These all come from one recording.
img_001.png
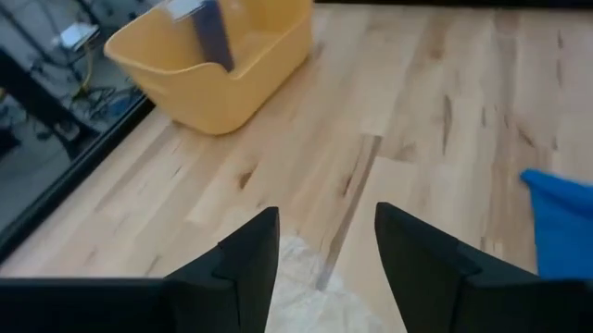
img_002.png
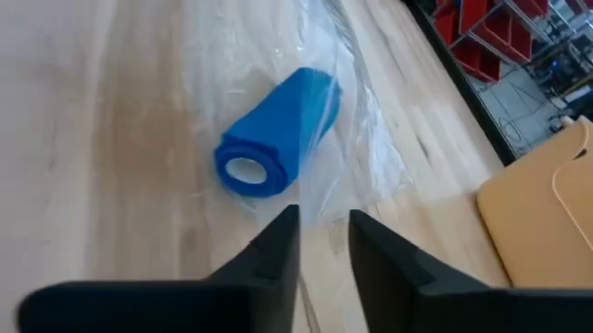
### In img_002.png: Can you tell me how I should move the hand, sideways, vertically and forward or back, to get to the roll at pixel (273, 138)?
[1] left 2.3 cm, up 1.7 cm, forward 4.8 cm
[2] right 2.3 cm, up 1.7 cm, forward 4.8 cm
1

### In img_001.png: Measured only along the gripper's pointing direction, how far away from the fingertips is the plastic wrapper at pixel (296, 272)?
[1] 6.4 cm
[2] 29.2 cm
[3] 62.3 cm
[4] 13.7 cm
4

